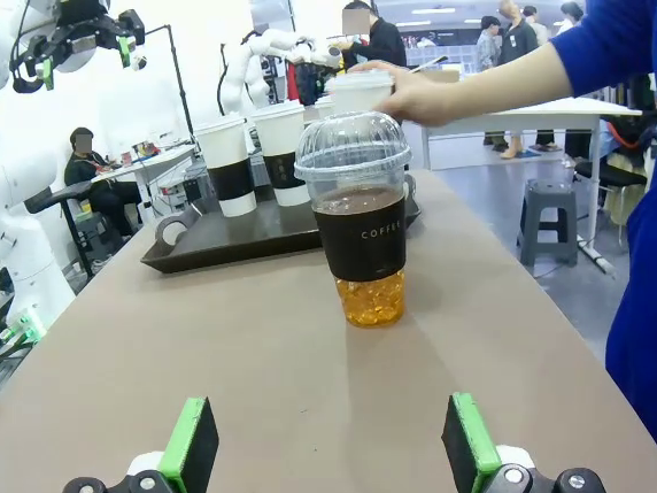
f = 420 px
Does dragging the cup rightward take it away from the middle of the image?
No

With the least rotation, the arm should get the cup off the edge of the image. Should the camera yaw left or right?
Right

